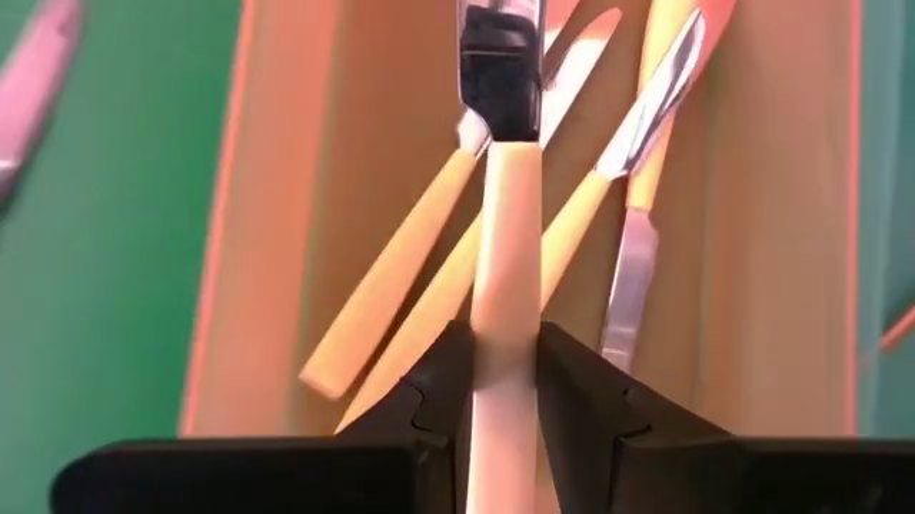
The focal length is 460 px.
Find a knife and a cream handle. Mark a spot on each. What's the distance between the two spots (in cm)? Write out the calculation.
Knife: pixel (36, 64), depth ≈ 20.3 cm
Cream handle: pixel (345, 350), depth ≈ 18.4 cm
Offset across the image ≈ 18.7 cm
Depth offset = 20.3 - 18.4 = 1.9 cm
Straight-line distance = √(offset across the image² + depth offset²) = √(18.7² + 1.9²) = 18.8 cm
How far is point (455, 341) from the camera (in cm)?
9.2
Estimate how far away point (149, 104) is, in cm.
20.3
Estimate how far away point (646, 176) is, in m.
0.196
